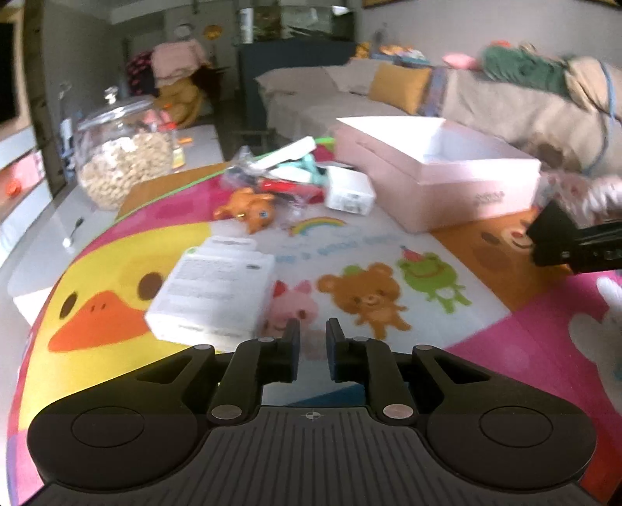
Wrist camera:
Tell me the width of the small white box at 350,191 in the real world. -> approx. 2.0 inches
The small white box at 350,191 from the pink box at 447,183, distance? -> approx. 3.6 inches
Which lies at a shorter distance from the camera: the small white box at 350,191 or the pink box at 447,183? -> the pink box
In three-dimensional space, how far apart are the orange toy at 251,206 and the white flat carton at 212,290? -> approx. 4.2 inches
